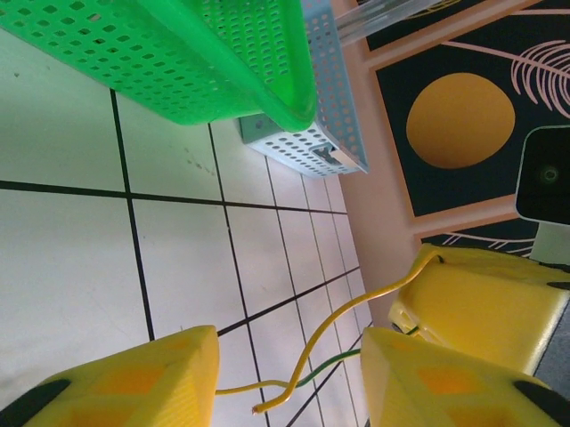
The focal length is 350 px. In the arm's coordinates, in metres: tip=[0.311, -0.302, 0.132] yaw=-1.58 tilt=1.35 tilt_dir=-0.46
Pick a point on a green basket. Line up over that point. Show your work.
Green basket: pixel (183, 68)
Spot straight below the gripper: (19, 379)
Offset right in the image ≈ -0.016 m (measured in the arm's xy plane; from this camera angle, the point appears right of the landing spot)
Offset up in the image ≈ 0.143 m
Image right, in the arm's axes = (cos(yaw), sin(yaw)) = (cos(-1.58), sin(-1.58)) = (-0.009, -1.000)
Image up, in the arm's axes = (-sin(yaw), cos(yaw)) = (1.000, -0.009)
Move = offset right * image right + offset up * image up = -0.016 * (-0.009, -1.000) + 0.143 * (1.000, -0.009) = (0.143, 0.015) m
New position = tip + move = (0.311, -0.302) + (0.143, 0.015) = (0.454, -0.287) m
Distance to move = sqrt(0.143^2 + 0.015^2) = 0.144 m
Lined up before moving (within 0.02 m)? 0.144 >= 0.02, so no
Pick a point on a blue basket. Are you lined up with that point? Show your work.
Blue basket: pixel (329, 149)
Spot straight below the gripper: (19, 379)
Offset right in the image ≈ 0.172 m
Offset up in the image ≈ 0.246 m
Image right, in the arm's axes = (cos(yaw), sin(yaw)) = (cos(-1.58), sin(-1.58)) = (-0.009, -1.000)
Image up, in the arm's axes = (-sin(yaw), cos(yaw)) = (1.000, -0.009)
Move = offset right * image right + offset up * image up = 0.172 * (-0.009, -1.000) + 0.246 * (1.000, -0.009) = (0.244, -0.174) m
New position = tip + move = (0.311, -0.302) + (0.244, -0.174) = (0.555, -0.476) m
Distance to move = sqrt(0.244^2 + (-0.174)^2) = 0.300 m
Lined up (within 0.02 m)? 0.300 >= 0.02, so no
